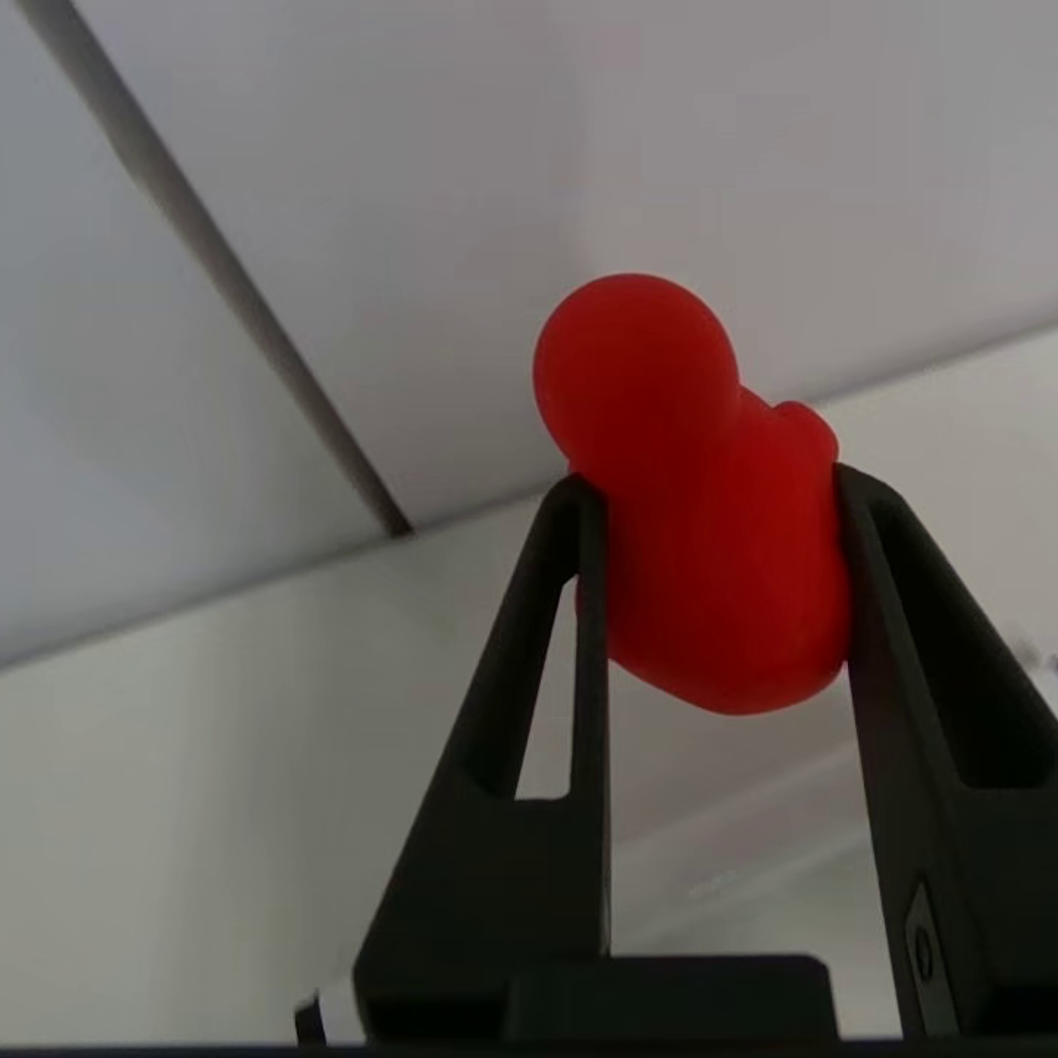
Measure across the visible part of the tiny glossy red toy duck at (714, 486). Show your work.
Physical size ≈ 3.2 cm
Endpoints: (608, 518), (839, 449)
Size in the image = √((839 − 608)² + (518 − 449)²) = 241 px
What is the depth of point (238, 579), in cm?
22.8
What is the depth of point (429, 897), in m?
0.07
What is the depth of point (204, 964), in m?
0.18
